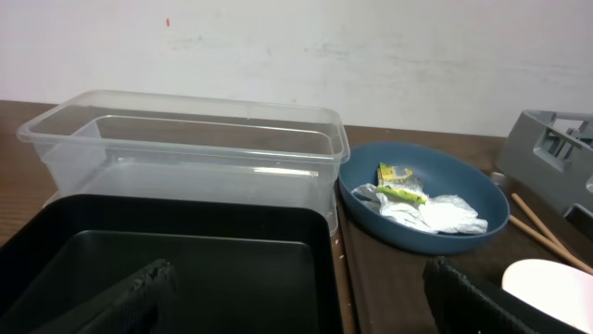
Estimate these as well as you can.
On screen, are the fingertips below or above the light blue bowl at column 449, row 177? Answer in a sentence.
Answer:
The fingertips appear below the light blue bowl at column 449, row 177 in the image.
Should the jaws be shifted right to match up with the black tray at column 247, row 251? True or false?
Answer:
False.
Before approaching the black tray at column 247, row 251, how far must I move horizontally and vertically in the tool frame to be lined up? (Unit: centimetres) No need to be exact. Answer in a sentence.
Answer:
In the gripper's own frame, pointing the fingers straight at the black tray at column 247, row 251 calls for a shift of 5 cm left and 14 cm down.
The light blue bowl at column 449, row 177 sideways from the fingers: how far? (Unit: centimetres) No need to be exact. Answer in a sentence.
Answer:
To be in line with the light blue bowl, the fingertips should slide 21 cm right.
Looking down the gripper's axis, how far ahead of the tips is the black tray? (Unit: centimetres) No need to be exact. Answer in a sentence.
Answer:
Along the gripper's pointing direction, the black tray lies ahead of the fingertips by 17 cm.
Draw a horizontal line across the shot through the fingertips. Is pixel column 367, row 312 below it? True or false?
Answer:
True.
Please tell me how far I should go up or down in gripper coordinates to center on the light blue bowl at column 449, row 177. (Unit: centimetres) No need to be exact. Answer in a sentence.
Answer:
The up/down move of the end effector in its own frame that lines it up with the light blue bowl at column 449, row 177 is 13 cm down.
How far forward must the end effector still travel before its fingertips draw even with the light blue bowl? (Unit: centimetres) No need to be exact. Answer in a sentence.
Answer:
The forward offset of the light blue bowl from the gripper's fingertips along the tool axis is 30 cm.
